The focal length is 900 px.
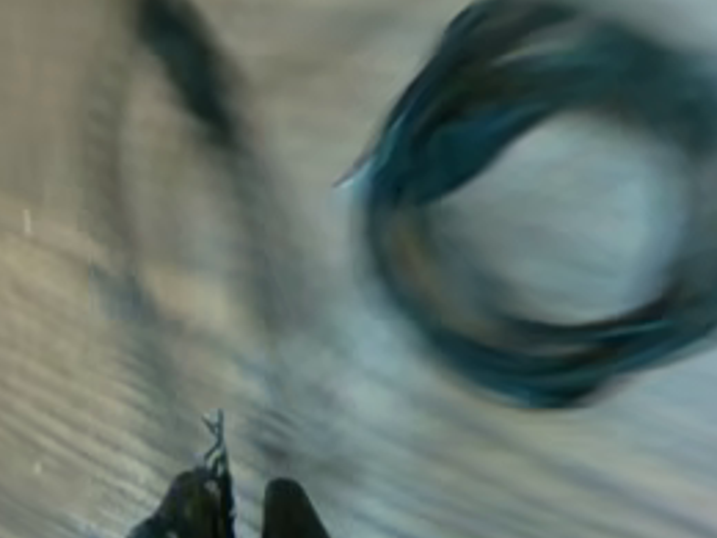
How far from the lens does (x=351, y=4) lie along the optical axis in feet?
0.732

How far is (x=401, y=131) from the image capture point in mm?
220

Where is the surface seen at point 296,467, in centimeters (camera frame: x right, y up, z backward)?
(-1.6, -4.9, -22.5)

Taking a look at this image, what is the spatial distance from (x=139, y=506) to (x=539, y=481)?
10.0 centimetres

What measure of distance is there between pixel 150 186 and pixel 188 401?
0.057m

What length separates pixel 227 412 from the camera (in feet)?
0.748

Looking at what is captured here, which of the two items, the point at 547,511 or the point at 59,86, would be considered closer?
the point at 547,511

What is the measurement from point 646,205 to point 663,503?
66 millimetres

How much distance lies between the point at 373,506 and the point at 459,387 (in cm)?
3.5

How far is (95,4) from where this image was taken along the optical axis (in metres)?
0.237

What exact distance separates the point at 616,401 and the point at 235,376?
9.0 centimetres

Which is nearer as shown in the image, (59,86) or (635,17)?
(635,17)

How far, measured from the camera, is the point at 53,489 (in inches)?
9.35

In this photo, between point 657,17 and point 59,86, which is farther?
point 59,86

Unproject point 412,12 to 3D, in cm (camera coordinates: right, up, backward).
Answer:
(1.3, 6.4, -22.0)

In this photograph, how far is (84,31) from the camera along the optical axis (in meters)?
0.237

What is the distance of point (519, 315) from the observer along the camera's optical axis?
0.215m

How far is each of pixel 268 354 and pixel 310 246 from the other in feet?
0.095

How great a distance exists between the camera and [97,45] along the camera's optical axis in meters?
0.236

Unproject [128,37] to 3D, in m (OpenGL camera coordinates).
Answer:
(-0.063, 0.063, -0.234)

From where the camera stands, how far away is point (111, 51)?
0.773 ft
